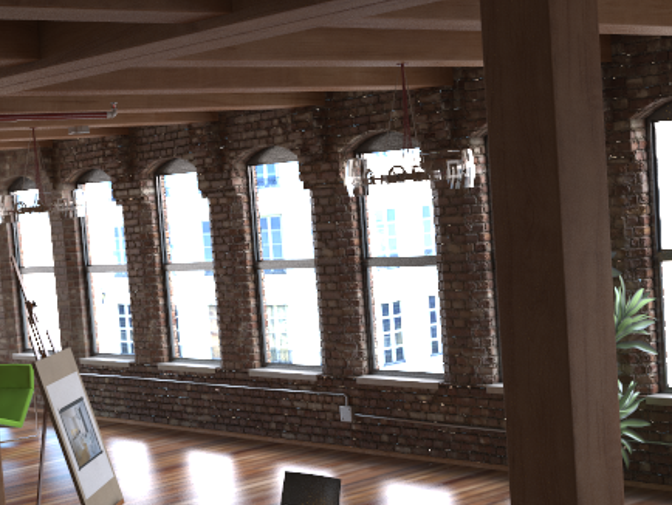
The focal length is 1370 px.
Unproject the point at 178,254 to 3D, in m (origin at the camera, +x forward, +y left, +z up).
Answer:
(14.32, 1.65, -0.02)

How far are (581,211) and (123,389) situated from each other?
10.6 m

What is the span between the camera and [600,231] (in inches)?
197

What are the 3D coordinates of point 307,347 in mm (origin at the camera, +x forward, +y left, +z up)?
(13021, 276, -904)

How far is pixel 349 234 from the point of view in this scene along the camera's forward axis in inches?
486

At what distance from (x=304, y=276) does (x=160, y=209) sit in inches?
88.2

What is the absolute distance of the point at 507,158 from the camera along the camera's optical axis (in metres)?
4.97

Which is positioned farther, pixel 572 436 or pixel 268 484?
pixel 268 484

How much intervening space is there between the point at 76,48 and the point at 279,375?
690 centimetres

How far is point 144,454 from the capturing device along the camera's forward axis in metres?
12.9

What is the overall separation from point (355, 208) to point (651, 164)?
117 inches

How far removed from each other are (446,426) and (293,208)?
107 inches

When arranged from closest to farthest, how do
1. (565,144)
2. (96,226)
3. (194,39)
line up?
(565,144) < (194,39) < (96,226)

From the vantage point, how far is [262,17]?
5.65 meters

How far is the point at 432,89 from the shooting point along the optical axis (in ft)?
36.7

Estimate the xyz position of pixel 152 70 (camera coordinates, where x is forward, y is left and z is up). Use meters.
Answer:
(9.10, 1.22, 1.21)

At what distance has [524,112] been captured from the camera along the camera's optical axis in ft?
16.1

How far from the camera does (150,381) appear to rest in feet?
47.7

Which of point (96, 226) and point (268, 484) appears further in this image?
point (96, 226)

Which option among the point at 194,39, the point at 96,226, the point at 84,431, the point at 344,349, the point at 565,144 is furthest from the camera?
the point at 96,226

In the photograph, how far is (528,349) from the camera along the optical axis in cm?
496

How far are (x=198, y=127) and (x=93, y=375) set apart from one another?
3535 mm

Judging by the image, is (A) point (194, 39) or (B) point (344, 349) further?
(B) point (344, 349)
